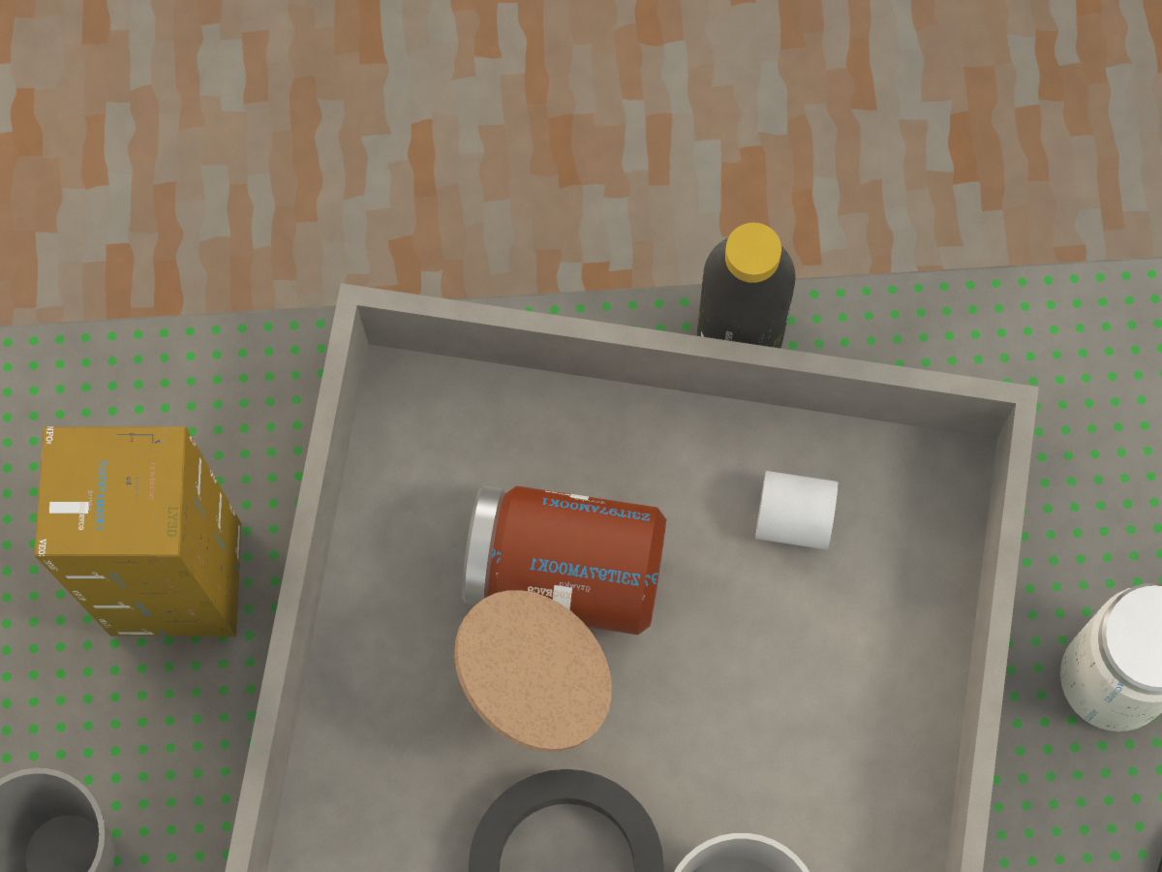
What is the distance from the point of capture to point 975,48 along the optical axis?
8.408ft

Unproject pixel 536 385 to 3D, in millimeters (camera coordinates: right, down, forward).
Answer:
(-26, -30, 1509)

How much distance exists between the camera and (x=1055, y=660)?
57.59 inches

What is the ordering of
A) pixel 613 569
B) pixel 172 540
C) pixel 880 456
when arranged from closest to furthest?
pixel 172 540 → pixel 613 569 → pixel 880 456

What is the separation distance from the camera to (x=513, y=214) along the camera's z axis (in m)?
2.519

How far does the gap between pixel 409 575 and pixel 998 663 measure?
343 millimetres

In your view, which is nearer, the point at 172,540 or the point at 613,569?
the point at 172,540

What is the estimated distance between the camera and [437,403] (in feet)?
4.941

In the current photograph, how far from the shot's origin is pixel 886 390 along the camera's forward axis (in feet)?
4.736

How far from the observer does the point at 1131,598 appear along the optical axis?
53.09 inches

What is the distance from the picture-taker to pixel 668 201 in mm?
2521

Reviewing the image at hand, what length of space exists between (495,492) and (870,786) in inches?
10.63

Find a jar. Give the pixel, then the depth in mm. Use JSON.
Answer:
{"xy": [566, 553], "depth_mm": 1406}

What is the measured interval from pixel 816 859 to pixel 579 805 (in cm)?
13.7

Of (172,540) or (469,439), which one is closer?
(172,540)

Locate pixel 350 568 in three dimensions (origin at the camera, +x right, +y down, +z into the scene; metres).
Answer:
(-0.134, 0.077, 1.479)

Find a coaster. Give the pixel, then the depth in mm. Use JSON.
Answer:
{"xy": [533, 670], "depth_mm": 1380}

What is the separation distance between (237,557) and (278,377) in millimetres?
114

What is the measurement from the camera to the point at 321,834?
1437 mm
